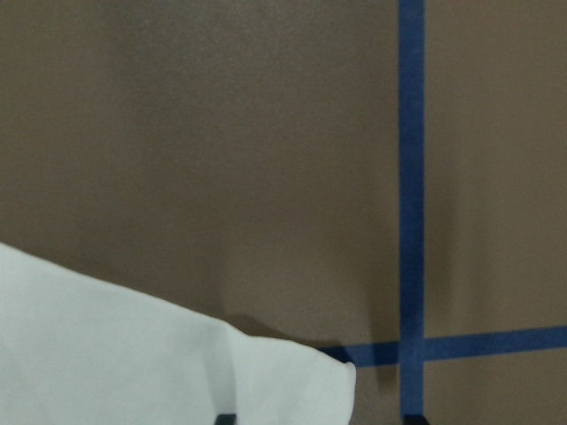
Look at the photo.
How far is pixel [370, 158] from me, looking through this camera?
Approx. 15.7 cm.
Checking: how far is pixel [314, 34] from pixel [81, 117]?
Approx. 8.9 cm.
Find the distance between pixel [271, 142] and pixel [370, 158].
Approx. 3.8 cm.
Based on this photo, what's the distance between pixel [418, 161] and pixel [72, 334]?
Approx. 14.8 cm.
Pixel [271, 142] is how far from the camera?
Approx. 15.3 cm.
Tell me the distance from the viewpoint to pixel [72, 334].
Approx. 15.4 cm.
